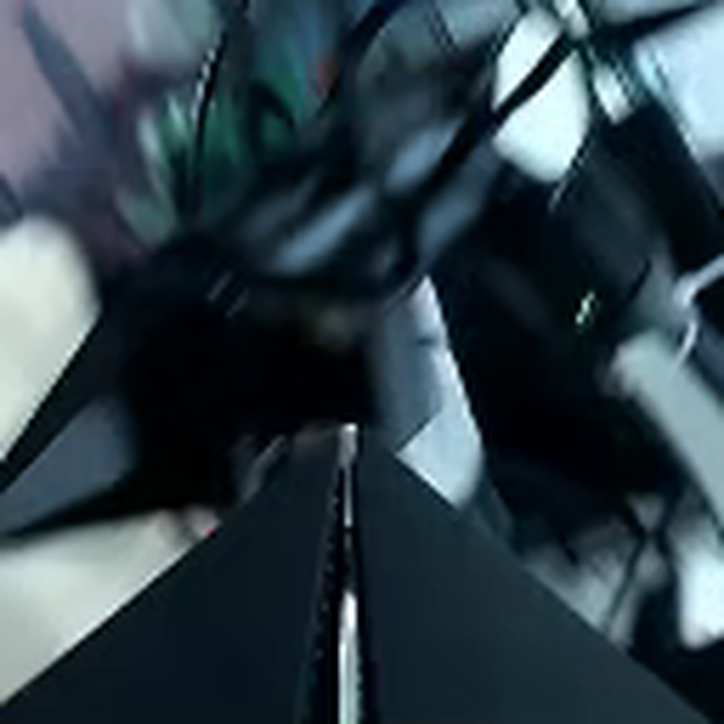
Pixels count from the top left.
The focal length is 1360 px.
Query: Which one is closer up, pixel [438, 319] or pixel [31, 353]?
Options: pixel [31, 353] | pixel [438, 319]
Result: pixel [31, 353]
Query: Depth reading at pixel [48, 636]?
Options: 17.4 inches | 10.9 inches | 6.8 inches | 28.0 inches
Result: 28.0 inches
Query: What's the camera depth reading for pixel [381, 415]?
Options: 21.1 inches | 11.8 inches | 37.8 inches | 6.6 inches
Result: 37.8 inches
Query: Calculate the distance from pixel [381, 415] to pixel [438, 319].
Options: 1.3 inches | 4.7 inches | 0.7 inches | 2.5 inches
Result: 4.7 inches
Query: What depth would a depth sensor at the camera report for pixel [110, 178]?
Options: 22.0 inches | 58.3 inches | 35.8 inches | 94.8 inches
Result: 35.8 inches
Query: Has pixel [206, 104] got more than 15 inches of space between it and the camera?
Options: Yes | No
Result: Yes
